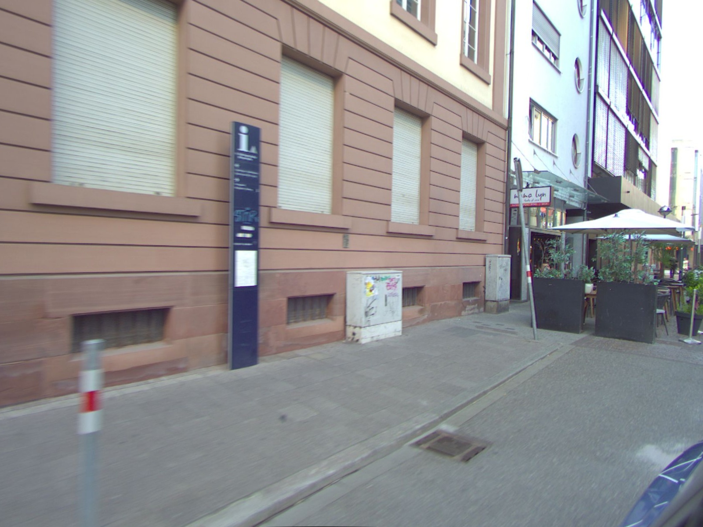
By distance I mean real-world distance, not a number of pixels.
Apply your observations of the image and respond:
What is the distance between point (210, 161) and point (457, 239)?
249 inches

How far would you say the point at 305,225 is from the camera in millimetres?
6266

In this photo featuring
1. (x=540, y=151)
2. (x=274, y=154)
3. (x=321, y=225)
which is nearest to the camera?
(x=274, y=154)

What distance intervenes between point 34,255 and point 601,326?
8.82 metres

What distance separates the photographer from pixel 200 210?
4895mm

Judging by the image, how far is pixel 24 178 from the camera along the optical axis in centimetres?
361

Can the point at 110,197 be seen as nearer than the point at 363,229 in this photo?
Yes

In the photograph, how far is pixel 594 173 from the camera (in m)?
20.1

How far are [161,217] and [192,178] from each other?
568 mm

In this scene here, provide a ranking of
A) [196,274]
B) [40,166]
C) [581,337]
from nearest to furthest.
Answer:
[40,166] < [196,274] < [581,337]

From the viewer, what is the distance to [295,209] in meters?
6.03

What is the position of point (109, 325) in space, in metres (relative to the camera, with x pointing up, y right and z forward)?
(-0.62, -2.51, 4.38)

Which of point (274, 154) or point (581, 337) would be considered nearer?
point (274, 154)

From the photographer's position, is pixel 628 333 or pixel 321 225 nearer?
pixel 321 225

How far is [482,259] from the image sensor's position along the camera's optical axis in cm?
1098

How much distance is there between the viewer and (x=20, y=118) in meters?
3.58

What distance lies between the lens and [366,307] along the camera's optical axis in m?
6.79

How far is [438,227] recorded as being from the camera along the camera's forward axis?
30.4 ft

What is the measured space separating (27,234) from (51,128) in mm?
1011

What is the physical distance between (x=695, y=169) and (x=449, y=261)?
229ft

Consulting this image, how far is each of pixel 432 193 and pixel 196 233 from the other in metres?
5.42

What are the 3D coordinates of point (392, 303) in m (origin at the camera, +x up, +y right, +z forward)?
(-0.64, 0.68, 7.37)

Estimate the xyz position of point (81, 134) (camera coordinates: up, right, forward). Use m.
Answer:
(1.24, -2.68, 4.16)
